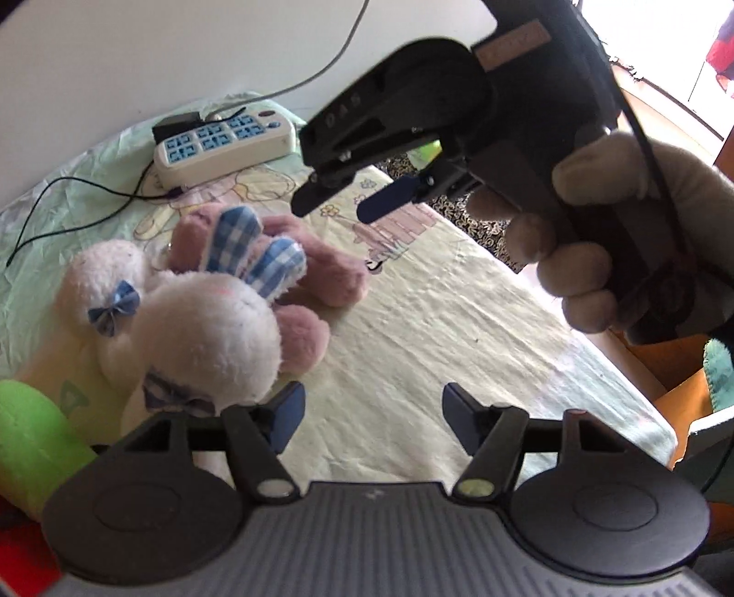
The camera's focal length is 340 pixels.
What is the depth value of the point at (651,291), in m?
0.09 m.
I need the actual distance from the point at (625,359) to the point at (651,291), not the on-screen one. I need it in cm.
145 cm.
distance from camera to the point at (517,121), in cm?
10 cm.
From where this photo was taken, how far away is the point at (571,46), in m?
0.07 m.
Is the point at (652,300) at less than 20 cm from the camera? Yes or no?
Yes.
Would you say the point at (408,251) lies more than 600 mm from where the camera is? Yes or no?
No.
